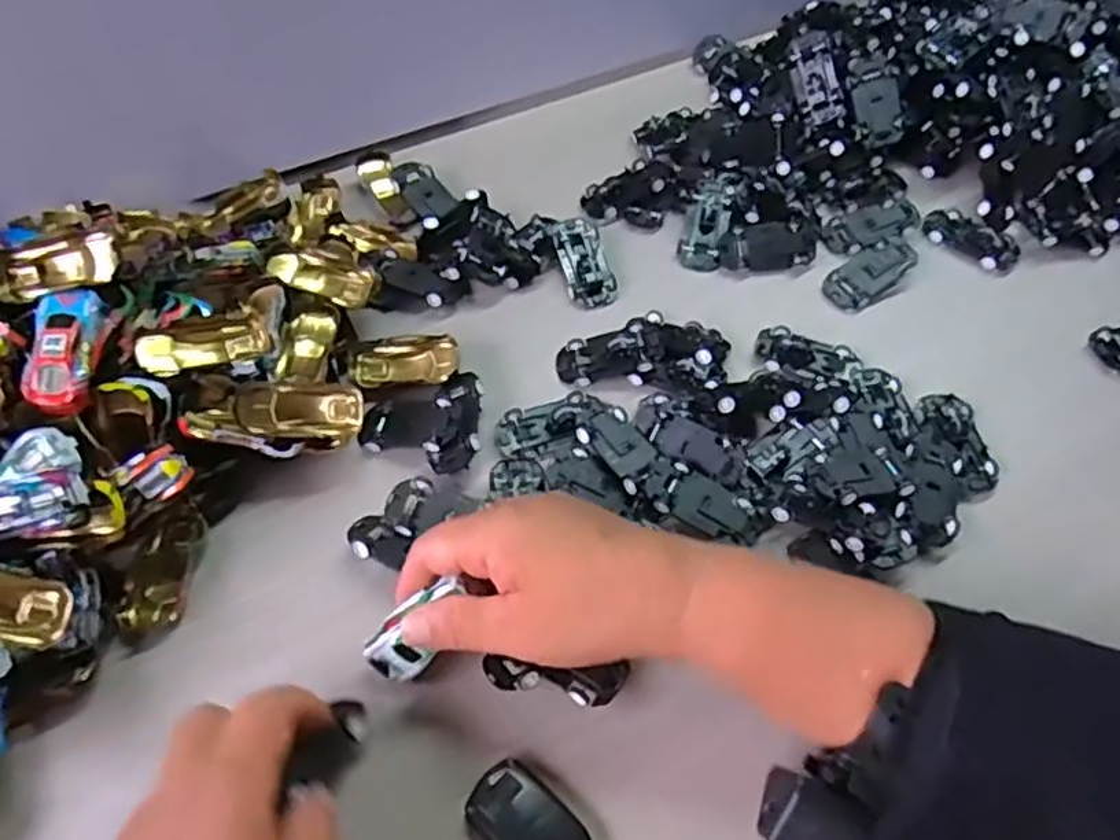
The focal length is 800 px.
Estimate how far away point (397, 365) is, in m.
0.462
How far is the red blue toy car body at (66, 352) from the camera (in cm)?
39.0
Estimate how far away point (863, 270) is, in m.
0.528
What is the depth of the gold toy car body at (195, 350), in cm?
42.0
